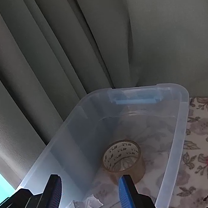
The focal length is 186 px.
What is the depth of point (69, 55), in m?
0.45
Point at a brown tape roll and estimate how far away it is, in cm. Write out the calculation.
Pixel: (123, 156)
Edge pixels: (101, 162), (144, 160)
Size in pixels = sqrt((144 - 101)**2 + (162 - 160)**2) = 43 px
True size ~ 8.7 cm
Depth = focal length * true size / size in pixels = 186 * 8.7 / 43 = 37.6 cm
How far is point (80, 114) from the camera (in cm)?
35.9
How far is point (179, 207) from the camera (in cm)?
28.3
